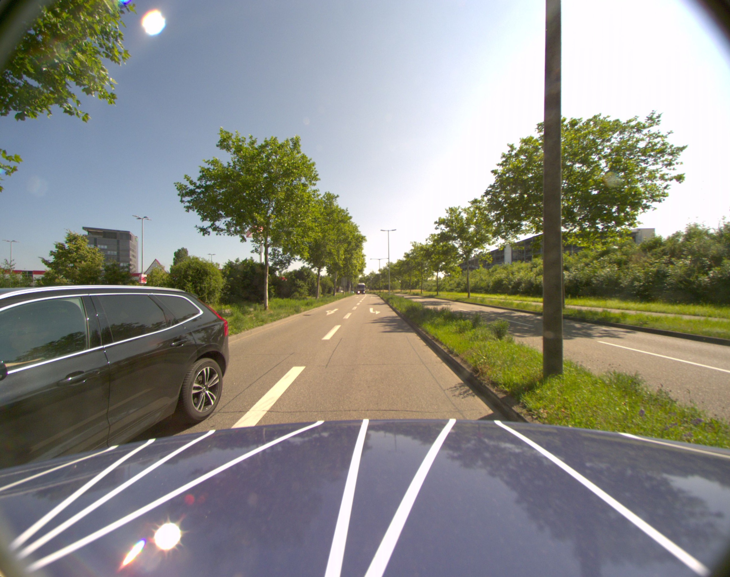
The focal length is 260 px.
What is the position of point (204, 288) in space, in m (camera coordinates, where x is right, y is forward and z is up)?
(-12.23, 19.33, 0.18)

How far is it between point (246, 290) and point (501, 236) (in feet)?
82.8

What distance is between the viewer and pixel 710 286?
1687 cm

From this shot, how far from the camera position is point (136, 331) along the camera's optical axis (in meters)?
2.82

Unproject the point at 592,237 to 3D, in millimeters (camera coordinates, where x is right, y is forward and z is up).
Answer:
(13942, 15827, 3310)

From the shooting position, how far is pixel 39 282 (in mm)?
10966

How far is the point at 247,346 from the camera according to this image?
7.92 metres

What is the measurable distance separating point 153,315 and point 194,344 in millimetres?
542

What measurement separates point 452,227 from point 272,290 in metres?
24.7

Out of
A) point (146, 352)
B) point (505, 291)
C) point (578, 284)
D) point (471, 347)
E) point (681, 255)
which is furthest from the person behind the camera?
point (505, 291)

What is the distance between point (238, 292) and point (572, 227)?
87.4ft

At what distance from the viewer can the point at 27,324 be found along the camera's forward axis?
67.4 inches

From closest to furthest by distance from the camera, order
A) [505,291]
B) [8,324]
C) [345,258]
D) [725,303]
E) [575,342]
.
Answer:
[8,324]
[575,342]
[725,303]
[345,258]
[505,291]

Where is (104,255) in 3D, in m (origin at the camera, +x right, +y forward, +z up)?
(-20.57, 20.15, 2.80)

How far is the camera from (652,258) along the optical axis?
22.6 m

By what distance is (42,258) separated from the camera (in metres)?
18.0

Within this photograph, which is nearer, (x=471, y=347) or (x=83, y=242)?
(x=471, y=347)

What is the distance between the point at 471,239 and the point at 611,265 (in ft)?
45.2

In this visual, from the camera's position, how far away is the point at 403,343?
7759 millimetres

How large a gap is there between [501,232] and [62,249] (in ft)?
103

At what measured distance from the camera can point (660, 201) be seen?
1357cm

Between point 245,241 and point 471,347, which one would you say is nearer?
point 471,347

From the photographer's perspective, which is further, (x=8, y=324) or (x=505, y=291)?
(x=505, y=291)
